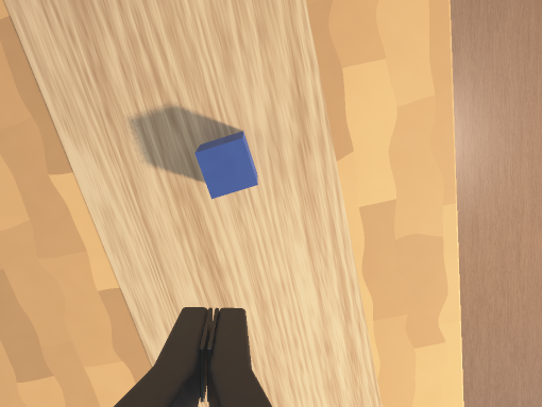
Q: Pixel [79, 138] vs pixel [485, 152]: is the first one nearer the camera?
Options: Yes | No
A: Yes
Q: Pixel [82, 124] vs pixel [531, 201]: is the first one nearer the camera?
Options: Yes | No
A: Yes
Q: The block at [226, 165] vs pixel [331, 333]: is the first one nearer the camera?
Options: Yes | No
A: Yes
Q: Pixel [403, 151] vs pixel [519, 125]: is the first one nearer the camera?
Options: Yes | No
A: Yes
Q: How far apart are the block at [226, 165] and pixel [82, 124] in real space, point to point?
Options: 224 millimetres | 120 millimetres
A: 120 millimetres
